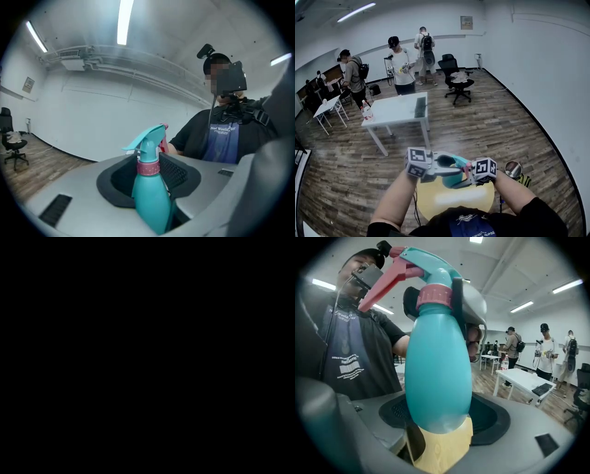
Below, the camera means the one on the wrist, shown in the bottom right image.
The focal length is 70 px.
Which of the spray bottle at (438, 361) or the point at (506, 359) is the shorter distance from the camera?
The spray bottle at (438, 361) is closer.
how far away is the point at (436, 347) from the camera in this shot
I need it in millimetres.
Roughly 77 mm from the viewpoint.
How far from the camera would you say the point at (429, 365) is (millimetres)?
I'd say 77 mm.
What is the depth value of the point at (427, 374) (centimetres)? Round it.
The camera is 8 cm from the point at (427, 374).
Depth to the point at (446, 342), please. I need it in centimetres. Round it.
Depth: 8 cm.
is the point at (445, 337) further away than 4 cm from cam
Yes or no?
yes
